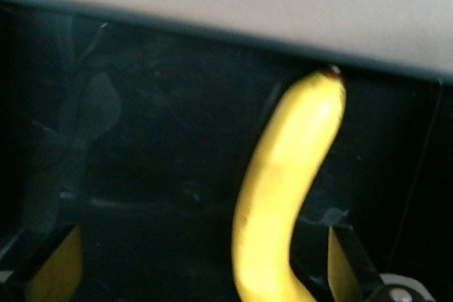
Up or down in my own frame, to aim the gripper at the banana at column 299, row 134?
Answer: up
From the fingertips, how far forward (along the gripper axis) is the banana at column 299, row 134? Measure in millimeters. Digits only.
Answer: 82
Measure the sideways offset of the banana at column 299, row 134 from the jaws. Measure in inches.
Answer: right: 1.9
